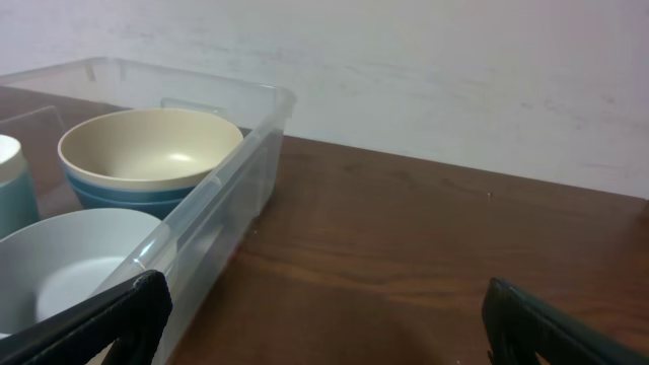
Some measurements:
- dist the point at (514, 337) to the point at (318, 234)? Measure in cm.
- 31.2 centimetres
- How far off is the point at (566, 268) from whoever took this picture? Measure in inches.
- Around 15.4 inches.
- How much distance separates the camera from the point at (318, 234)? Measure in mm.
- That's 386 millimetres.
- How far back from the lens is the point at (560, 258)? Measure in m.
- About 0.407 metres from the camera.
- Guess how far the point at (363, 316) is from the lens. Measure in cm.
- Roughly 29.5 centimetres.
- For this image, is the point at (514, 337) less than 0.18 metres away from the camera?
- yep
